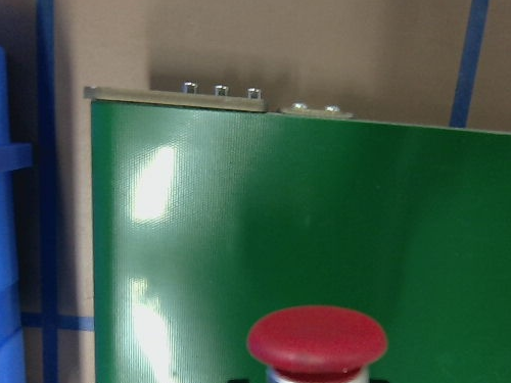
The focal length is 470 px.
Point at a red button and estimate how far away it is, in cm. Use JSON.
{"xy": [314, 344], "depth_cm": 13.9}
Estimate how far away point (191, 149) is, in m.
0.21
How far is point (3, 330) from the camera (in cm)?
28.2
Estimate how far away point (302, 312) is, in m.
0.16
